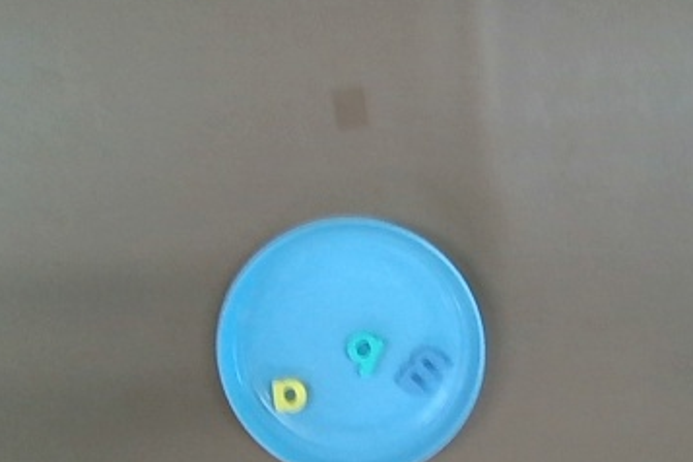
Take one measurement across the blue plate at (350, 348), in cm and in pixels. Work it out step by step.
Physical size ≈ 19.7 cm
Edge pixels: (218, 349), (484, 349)
Size in the image = 484 − 218 = 266 px
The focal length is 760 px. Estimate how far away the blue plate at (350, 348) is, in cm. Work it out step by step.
Distance = focal length × physical size / size in the image = 760 × 19.7 / 266 = 56.3 cm
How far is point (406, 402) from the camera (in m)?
0.578
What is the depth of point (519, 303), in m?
0.574
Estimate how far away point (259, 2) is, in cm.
54.5
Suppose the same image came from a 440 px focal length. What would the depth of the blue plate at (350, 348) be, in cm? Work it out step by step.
Distance = focal length × physical size / size in the image = 440 × 19.7 / 266 = 32.6 cm
